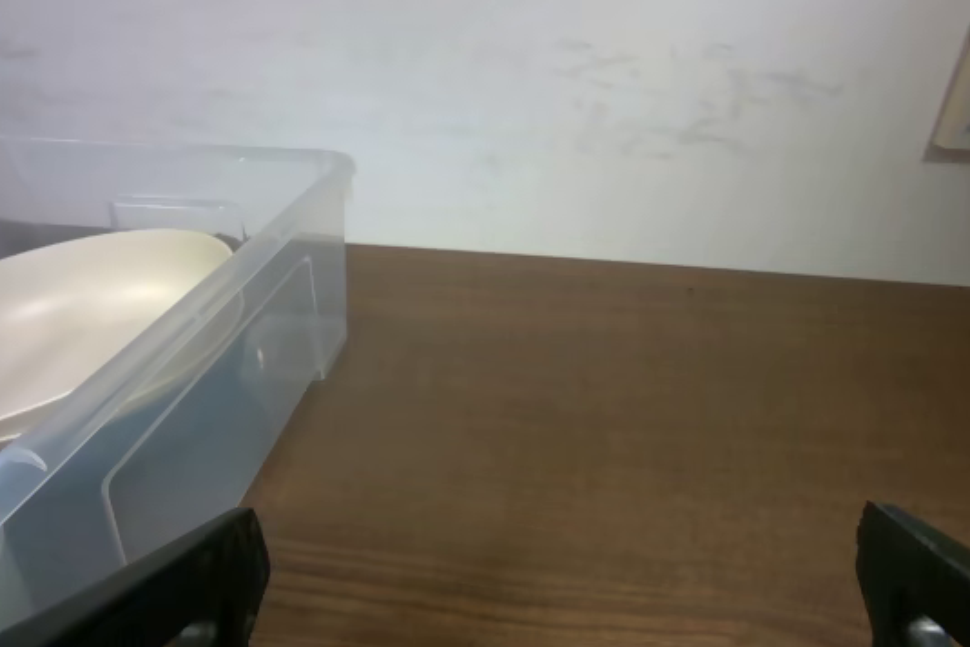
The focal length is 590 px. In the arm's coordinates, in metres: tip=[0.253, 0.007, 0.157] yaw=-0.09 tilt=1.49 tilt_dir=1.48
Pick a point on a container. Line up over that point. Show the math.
Container: pixel (131, 464)
Where the gripper would land: below the picture
Gap right in the picture ≈ -0.145 m
Gap up in the picture ≈ 0.088 m
Picture right, in the arm's axes = (cos(yaw), sin(yaw)) = (cos(-0.09), sin(-0.09)) = (0.996, -0.090)
Picture up, in the arm's axes = (-sin(yaw), cos(yaw)) = (0.090, 0.996)
Move = gap right × picture right + gap up × picture up = -0.145 × (0.996, -0.090) + 0.088 × (0.090, 0.996) = (-0.136, 0.101) m
Goal = tip + move = (0.253, 0.007) + (-0.136, 0.101) = (0.117, 0.108) m
Length of the move = √((-0.136)² + 0.101²) = 0.169 m
Lined up to begin with (within 0.02 m)? 0.169 ≥ 0.02, so no
